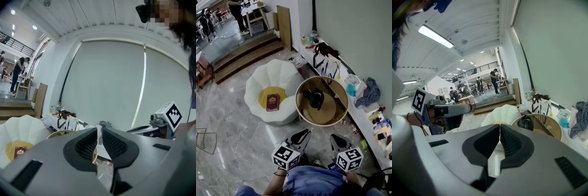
[INFO] depth at the teapot @ x=525, y=122: 0.43 metres
[INFO] depth at point x=462, y=91: 4.26 metres
[INFO] more distant of point x=476, y=100 / point x=541, y=126: point x=476, y=100
[INFO] depth reading for point x=533, y=61: 0.89 metres
